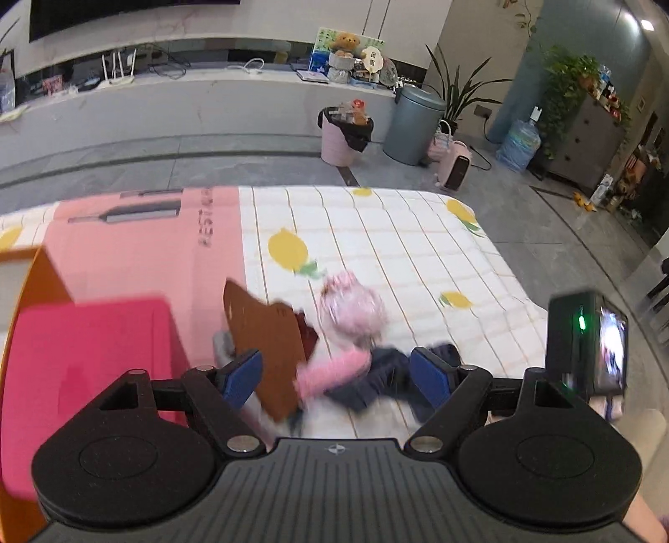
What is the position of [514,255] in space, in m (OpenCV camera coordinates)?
(0.799, -0.104, 1.233)

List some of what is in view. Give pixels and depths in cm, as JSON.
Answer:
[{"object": "pink printed sheet", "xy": [146, 242], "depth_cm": 31.3}, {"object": "red box", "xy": [84, 364], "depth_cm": 11.7}, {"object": "navy pouch", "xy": [376, 376], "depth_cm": 26.3}, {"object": "tassel", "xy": [330, 372], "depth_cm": 25.4}, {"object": "grey bin", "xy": [412, 125], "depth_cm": 138.4}, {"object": "heater", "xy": [456, 167], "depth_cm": 131.1}]

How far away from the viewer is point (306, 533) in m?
0.037

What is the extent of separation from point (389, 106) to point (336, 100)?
0.940 feet

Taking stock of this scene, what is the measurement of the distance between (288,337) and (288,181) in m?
1.011

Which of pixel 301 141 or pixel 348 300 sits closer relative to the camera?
pixel 348 300

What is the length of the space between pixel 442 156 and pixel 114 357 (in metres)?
1.746

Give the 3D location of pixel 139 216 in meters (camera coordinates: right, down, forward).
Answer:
(-0.246, -0.079, 0.332)

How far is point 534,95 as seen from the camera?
177.9 centimetres

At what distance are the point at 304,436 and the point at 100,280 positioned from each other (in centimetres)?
26.4

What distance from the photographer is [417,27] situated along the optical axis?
1.312 meters

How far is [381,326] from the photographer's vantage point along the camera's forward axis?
0.322m

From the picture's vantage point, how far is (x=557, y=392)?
69mm

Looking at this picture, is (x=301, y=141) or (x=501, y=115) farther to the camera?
(x=501, y=115)

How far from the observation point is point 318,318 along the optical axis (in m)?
0.311

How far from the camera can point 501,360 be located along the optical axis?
0.322 metres

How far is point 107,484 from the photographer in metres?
0.037

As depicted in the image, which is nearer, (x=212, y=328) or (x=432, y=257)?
(x=212, y=328)
